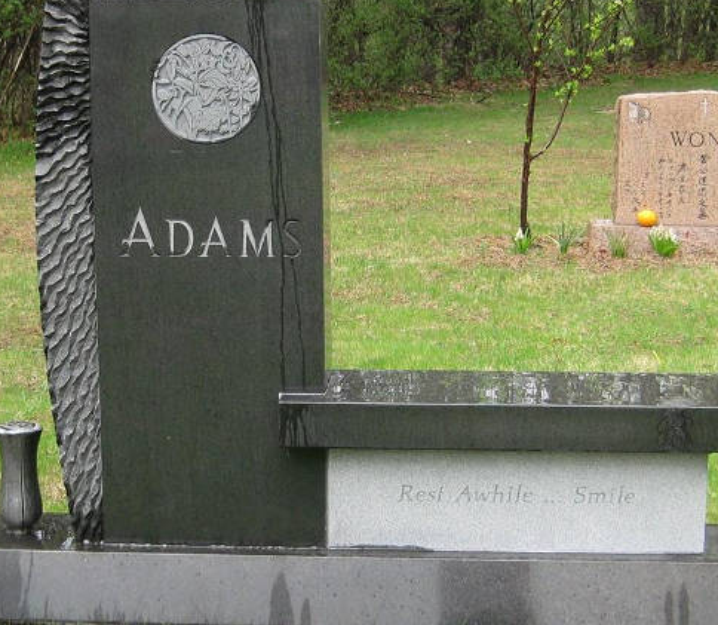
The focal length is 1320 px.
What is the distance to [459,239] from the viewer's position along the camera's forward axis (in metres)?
11.8

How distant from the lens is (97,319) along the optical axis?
4.11 meters

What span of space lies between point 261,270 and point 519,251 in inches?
284

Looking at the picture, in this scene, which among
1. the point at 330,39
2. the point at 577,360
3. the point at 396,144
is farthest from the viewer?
the point at 330,39

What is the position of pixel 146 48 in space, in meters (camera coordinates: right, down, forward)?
(-0.64, -0.79, 3.97)

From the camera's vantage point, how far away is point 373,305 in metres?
9.27

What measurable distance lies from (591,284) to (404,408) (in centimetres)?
615

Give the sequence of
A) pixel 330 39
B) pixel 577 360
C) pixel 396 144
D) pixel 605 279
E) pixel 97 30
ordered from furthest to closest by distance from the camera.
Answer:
pixel 330 39 → pixel 396 144 → pixel 605 279 → pixel 577 360 → pixel 97 30

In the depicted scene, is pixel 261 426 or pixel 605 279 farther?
pixel 605 279

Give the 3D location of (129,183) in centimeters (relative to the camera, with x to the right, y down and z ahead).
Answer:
(-70, -39, 402)

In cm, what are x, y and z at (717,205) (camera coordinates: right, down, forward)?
(298, -89, 1091)

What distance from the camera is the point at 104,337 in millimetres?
4099

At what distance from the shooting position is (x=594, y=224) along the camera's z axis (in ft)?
36.0

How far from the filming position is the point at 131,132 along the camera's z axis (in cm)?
401

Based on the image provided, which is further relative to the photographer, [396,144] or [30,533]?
[396,144]

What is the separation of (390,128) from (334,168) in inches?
204

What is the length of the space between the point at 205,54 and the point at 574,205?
401 inches

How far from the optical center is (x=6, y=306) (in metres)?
9.43

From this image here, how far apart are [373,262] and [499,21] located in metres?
17.6

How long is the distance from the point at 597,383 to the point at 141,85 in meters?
1.71

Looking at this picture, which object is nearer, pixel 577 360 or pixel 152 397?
pixel 152 397

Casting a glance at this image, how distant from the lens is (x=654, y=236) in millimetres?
10651

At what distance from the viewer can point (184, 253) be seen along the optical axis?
4040mm
